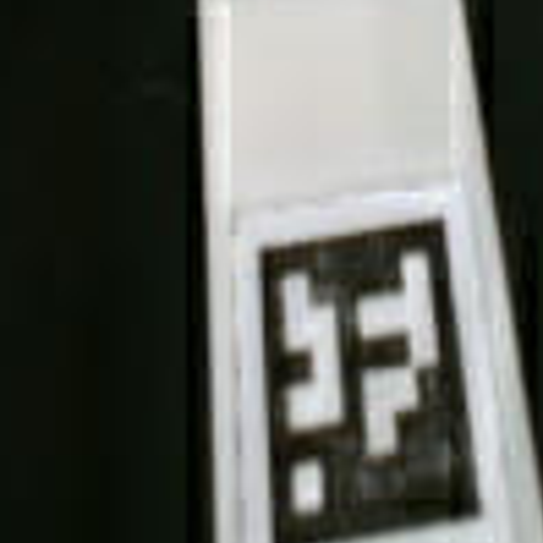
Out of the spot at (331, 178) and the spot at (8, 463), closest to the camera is the spot at (331, 178).
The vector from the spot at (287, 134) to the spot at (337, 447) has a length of 1 inch.
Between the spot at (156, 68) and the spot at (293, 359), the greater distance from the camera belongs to the spot at (156, 68).
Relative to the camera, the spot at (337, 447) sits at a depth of 3 inches.
